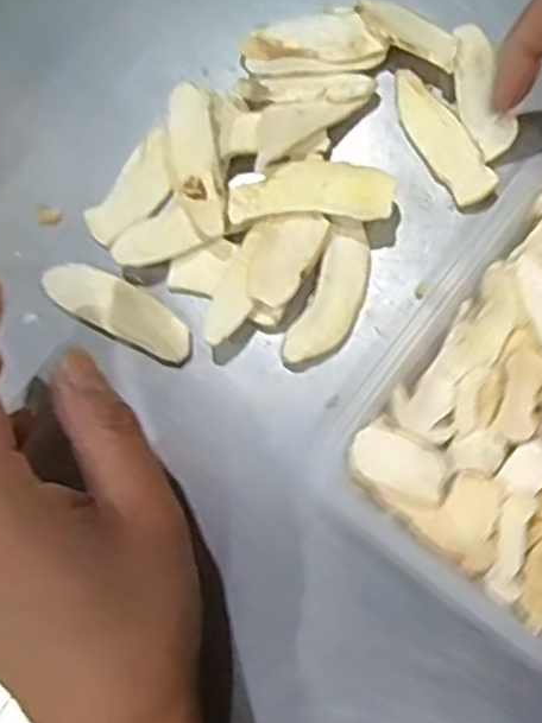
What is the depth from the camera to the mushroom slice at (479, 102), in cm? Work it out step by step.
Edges: (457, 27), (501, 157)
Actual size parallel to the image plane ~ 5.6 cm
Size in pixels = sqrt((501 - 457)**2 + (157 - 27)**2) = 137 px
Focal length ~ 790 px
Distance = focal length * actual size / size in pixels = 790 * 5.6 / 137 = 32.3 cm
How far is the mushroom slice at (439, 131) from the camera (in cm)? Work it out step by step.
Edges: (395, 71), (483, 203)
Actual size parallel to the image plane ~ 6.5 cm
Size in pixels = sqrt((483 - 395)**2 + (203 - 71)**2) = 159 px
Distance = focal length * actual size / size in pixels = 790 * 6.5 / 159 = 32.3 cm
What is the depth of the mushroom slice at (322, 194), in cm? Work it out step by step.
Edges: (229, 195), (395, 189)
Actual size parallel to the image plane ~ 6.6 cm
Size in pixels = sqrt((395 - 229)**2 + (195 - 189)**2) = 166 px
Distance = focal length * actual size / size in pixels = 790 * 6.6 / 166 = 31.4 cm
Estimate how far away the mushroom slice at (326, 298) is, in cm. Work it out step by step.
Edges: (363, 227), (300, 370)
Actual size parallel to the image plane ~ 6.2 cm
Size in pixels = sqrt((363 - 300)**2 + (370 - 227)**2) = 156 px
Distance = focal length * actual size / size in pixels = 790 * 6.2 / 156 = 31.4 cm
